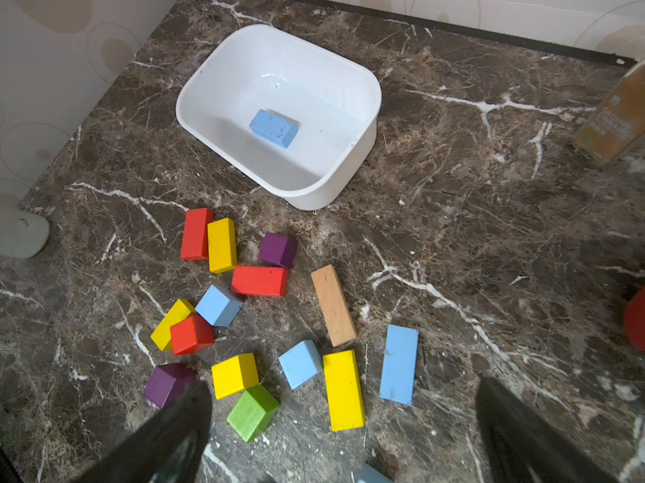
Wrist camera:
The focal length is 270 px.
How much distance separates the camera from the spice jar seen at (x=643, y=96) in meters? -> about 0.194 meters
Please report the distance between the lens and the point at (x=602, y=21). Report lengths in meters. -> about 0.293 meters
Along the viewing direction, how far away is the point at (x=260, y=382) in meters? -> about 0.290 meters
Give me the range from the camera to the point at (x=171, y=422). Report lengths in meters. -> about 0.080 meters
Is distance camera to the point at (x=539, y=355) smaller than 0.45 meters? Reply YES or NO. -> YES
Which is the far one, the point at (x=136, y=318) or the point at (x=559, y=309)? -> the point at (x=136, y=318)
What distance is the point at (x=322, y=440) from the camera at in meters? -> about 0.259 meters
